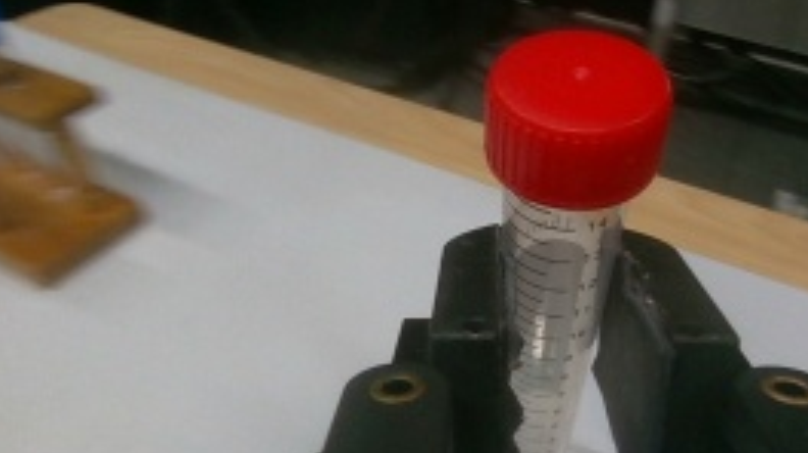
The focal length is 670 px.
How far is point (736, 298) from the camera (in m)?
0.363
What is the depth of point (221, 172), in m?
0.426
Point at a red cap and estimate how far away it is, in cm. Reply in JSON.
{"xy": [576, 93], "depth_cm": 5.9}
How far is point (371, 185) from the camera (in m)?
0.423
